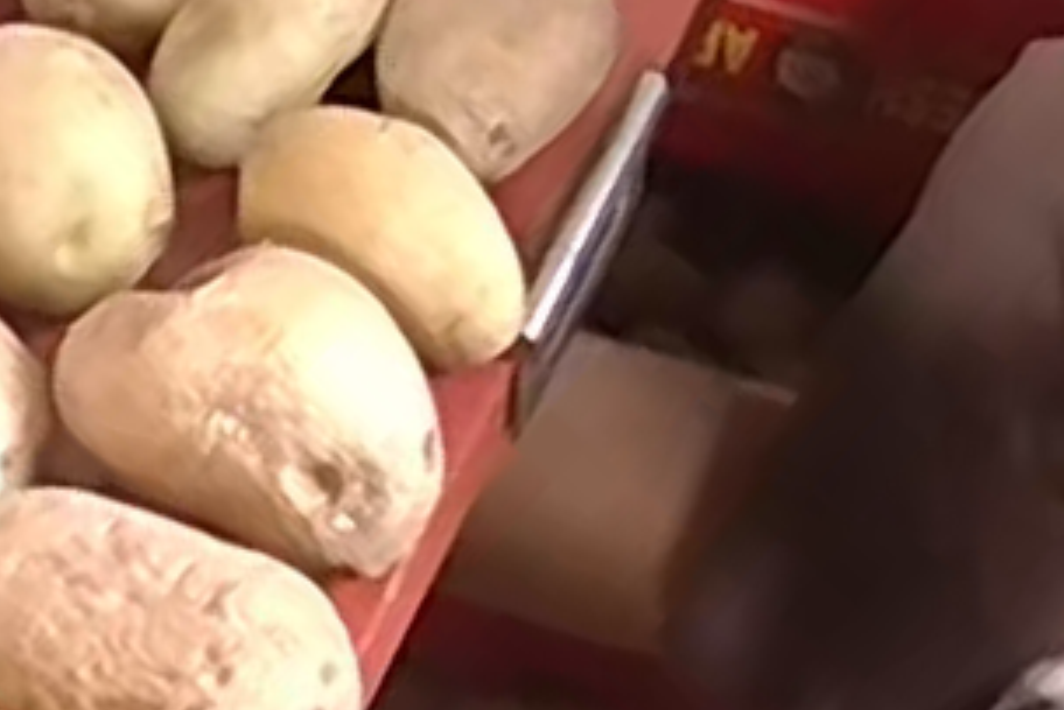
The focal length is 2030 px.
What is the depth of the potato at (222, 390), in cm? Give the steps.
Endpoints: (58, 410), (437, 410)
Physical size ≈ 8.2 cm
Size in the image = 437 - 58 = 379 px
Distance from the camera = focal length · physical size / size in the image = 2030 · 8.2 / 379 = 43.9 cm
